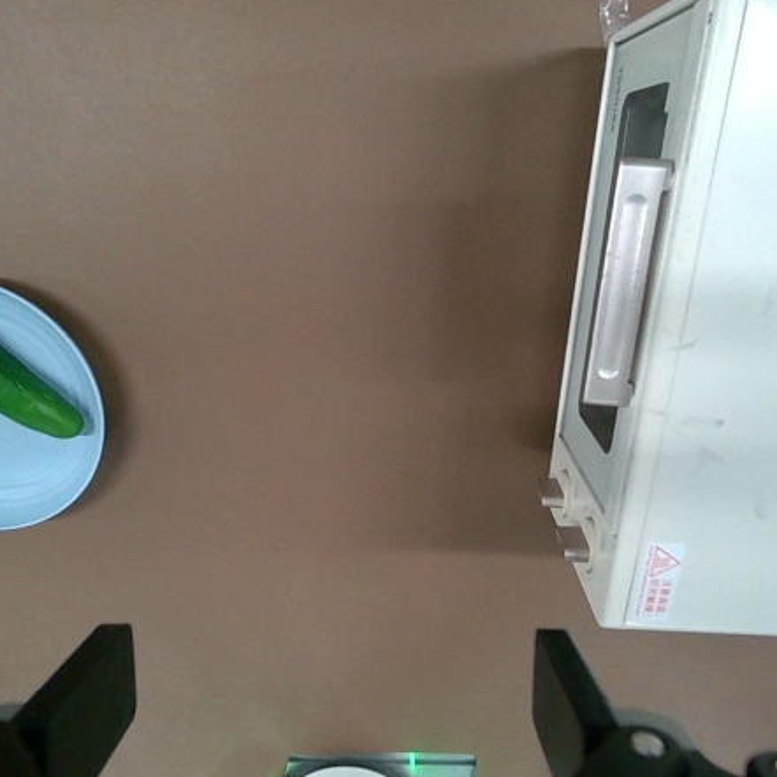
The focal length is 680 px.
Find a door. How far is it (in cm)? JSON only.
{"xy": [596, 378], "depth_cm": 38.3}
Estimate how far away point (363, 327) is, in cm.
56.4
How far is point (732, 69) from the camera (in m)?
0.31
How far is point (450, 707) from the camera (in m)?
0.70
